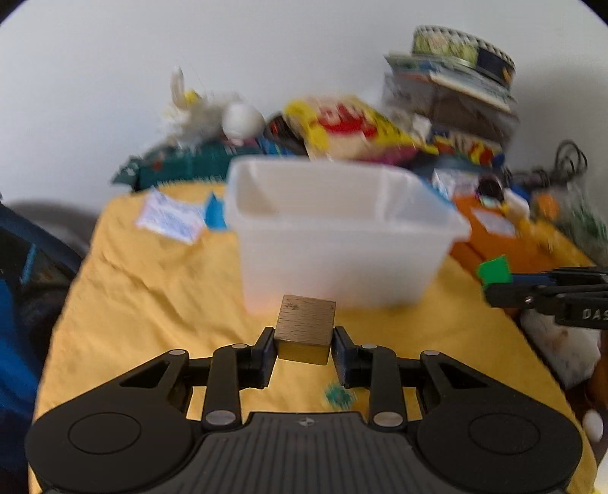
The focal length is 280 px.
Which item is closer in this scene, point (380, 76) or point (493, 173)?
point (493, 173)

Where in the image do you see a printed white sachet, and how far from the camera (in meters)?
(168,220), 0.419 meters

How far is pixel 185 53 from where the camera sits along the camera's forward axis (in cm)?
48.7

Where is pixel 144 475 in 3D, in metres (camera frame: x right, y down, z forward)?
(-0.030, 0.039, 0.037)

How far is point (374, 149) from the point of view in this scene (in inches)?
20.62

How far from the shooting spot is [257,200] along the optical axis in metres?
0.394

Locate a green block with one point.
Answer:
(494, 270)

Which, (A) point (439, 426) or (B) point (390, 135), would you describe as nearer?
(A) point (439, 426)

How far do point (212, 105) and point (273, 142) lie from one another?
0.161 m

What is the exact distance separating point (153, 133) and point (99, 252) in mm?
404

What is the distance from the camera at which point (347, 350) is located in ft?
0.368

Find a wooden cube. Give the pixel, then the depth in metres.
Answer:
[304,330], 0.140 metres

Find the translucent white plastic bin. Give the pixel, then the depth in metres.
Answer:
[342, 236], 0.265 metres

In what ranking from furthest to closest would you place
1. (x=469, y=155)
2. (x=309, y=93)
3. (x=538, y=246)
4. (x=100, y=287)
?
(x=309, y=93) → (x=469, y=155) → (x=538, y=246) → (x=100, y=287)

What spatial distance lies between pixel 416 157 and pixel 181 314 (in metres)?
0.654

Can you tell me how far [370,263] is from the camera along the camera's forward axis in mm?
299

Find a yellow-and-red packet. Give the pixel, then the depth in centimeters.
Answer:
(342, 129), 48.8 centimeters

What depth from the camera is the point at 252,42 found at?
51.6 cm

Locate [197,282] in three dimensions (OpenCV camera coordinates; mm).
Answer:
(-139, 16, 354)

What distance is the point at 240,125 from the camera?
21.82 inches

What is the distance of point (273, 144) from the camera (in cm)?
55.9

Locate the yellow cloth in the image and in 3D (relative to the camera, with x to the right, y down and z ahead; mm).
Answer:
(151, 304), at (-177, 41, 298)

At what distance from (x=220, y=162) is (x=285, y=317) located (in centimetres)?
47.1
